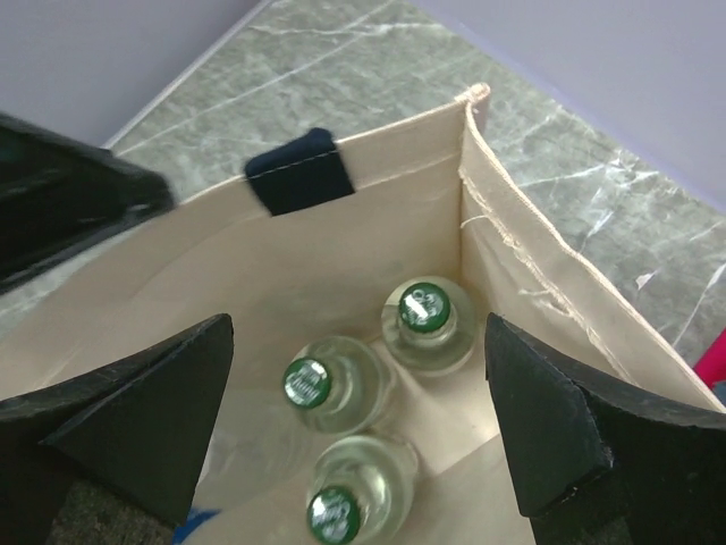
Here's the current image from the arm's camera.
(1) Lateral shift needed to align the end effector with the canvas bag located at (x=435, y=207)? Measure in centimeters. Return JSON. Use signs: + is right.
Solution: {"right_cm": 3.5}
(2) How far should the end effector advance along its axis to be level with the green Chang cap located at (x=306, y=383)? Measure in centimeters. Return JSON.
Solution: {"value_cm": 2.2}
(3) what's the forward distance to the canvas bag from the fingertips along the tool axis
Measure in centimeters. Return JSON.
Solution: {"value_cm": 7.9}
(4) If you want to line up with the green Chang cap located at (x=306, y=383), is it a left or a right move? Return JSON.
Solution: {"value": "left"}
